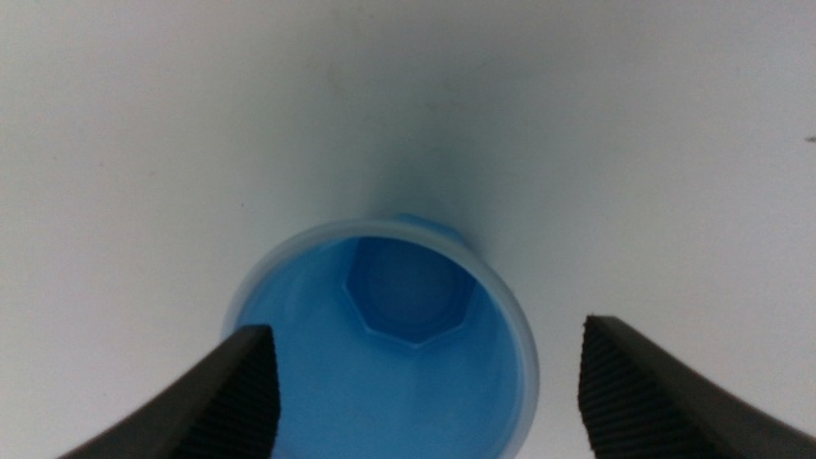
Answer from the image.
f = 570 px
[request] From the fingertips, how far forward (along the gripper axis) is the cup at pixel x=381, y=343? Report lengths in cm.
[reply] 6.5
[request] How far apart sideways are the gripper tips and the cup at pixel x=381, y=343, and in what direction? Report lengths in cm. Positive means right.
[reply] -1.4
